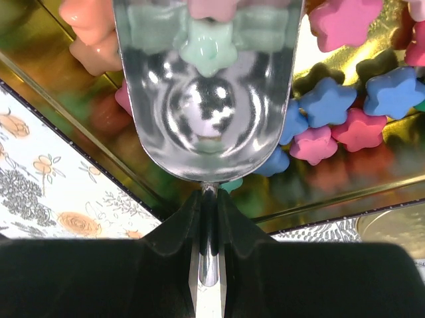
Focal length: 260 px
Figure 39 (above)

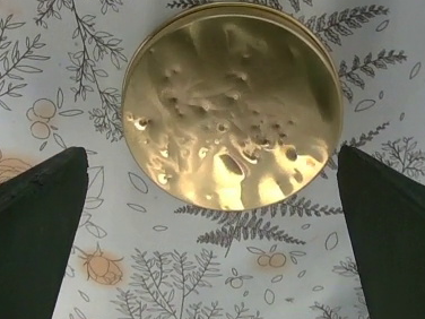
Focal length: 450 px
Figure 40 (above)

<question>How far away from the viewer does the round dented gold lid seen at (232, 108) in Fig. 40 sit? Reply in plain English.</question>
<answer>I'd say 16.0 cm.</answer>
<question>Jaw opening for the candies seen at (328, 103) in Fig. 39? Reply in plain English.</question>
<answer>About 2.1 cm across.</answer>
